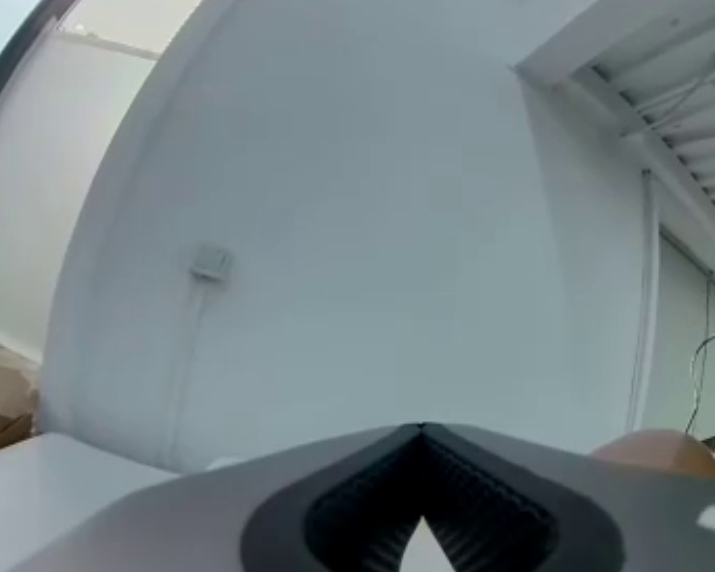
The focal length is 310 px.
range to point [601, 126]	1307 mm
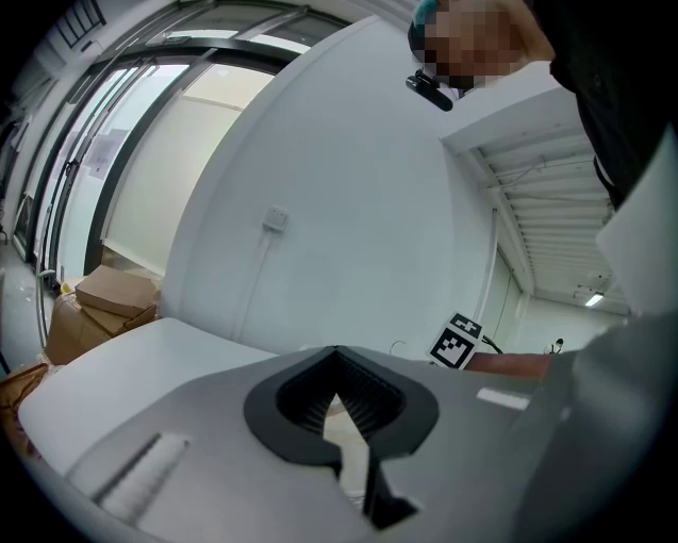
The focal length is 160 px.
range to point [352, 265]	764 mm
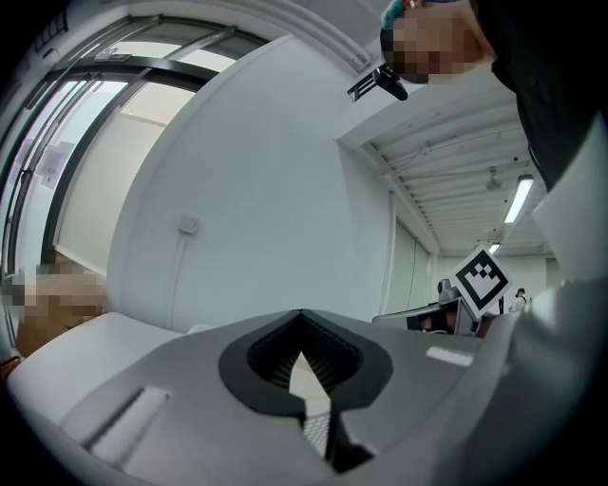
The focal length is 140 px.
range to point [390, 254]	1716 mm
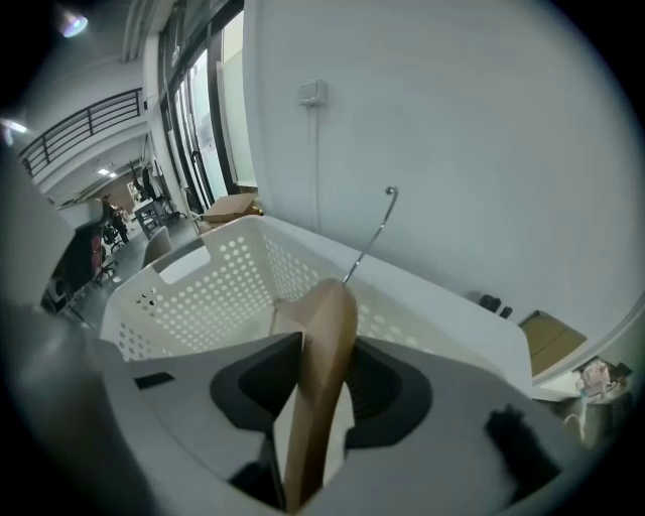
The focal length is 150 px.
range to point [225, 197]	821 mm
